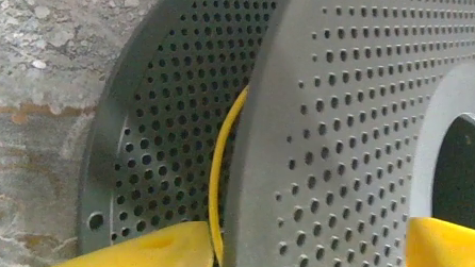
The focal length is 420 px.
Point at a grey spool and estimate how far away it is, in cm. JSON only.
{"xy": [182, 69], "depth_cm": 13.1}
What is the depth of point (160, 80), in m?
0.13
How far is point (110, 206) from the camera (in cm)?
11.4
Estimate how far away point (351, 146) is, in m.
0.09
